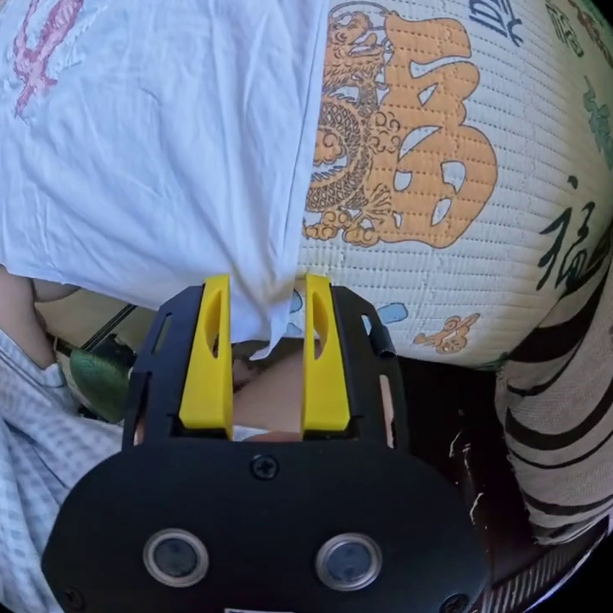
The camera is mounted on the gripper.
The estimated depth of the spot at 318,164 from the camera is 5.7 inches.
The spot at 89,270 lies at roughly 8.2 inches from the camera.
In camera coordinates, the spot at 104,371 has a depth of 13.3 inches.
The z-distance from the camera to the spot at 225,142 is 5.4 inches.
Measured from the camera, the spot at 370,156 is 5.4 inches away.
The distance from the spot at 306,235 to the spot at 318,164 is 2.0 inches.
